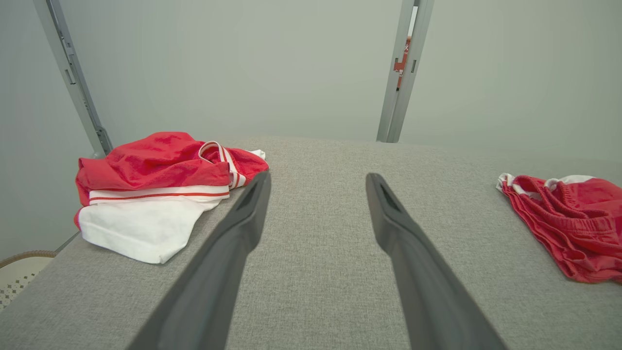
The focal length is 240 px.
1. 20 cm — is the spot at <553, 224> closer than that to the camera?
no
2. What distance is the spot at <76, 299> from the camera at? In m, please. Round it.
0.19 m
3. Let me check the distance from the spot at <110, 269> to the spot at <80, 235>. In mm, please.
90 mm
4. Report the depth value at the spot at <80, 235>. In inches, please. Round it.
10 in
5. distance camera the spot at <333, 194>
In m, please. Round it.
0.31 m
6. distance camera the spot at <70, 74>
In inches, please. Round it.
21 in
